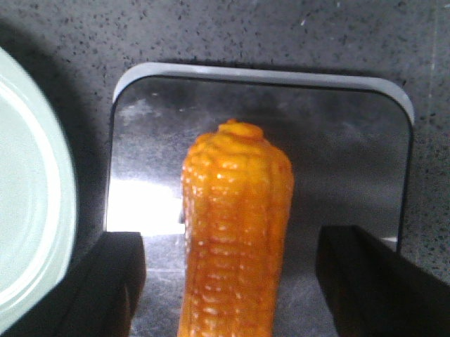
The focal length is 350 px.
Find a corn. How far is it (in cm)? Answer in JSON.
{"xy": [236, 232], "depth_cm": 12.4}
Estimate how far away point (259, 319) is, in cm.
12.8
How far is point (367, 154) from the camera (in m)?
0.15
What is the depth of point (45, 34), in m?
0.20
